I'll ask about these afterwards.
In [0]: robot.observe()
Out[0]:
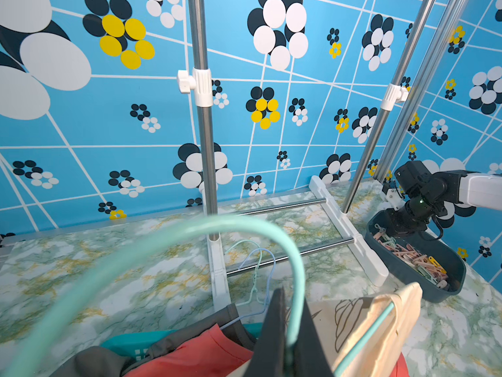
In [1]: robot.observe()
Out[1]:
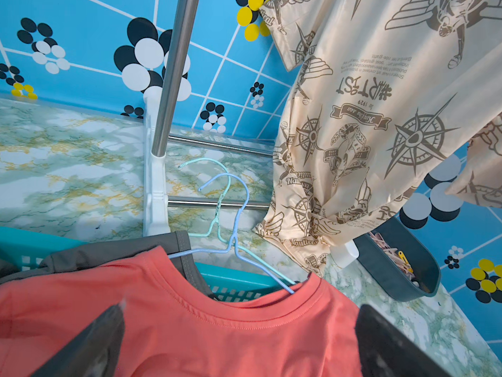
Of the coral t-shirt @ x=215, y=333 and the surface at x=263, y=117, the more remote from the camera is the surface at x=263, y=117.
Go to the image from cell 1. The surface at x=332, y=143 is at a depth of 47.2 cm.
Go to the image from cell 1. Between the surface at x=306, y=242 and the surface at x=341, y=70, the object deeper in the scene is the surface at x=306, y=242.
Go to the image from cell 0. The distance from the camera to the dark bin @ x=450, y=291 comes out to 50.3 cm.
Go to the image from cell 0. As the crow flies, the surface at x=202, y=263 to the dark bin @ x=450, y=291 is 62.1 cm.
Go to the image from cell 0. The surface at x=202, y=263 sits 56.6 cm from the camera.
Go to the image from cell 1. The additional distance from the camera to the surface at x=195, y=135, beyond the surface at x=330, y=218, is 9.8 cm.
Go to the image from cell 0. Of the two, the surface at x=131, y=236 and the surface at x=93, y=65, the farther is the surface at x=131, y=236.
